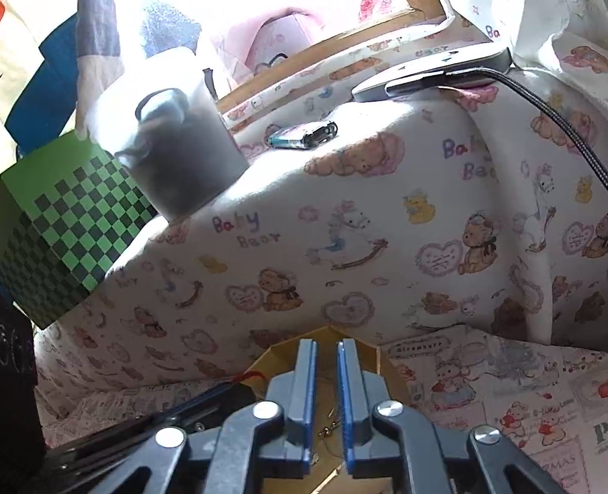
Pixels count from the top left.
Which sits in front relative to the camera, the surface at (506, 191) or the green-and-black checkered box at (67, 229)?

Should be the surface at (506, 191).

Quick one: depth of the surface at (299, 317)? Roughly is fine.

It's roughly 22 cm from the lens.

Which has the larger depth value, the blurred grey container at (180, 152) or the surface at (516, 241)?

The blurred grey container at (180, 152) is the more distant one.

Which of these is closer to the viewer: the surface at (456, 253) or the surface at (151, 189)?

The surface at (456, 253), it seems.

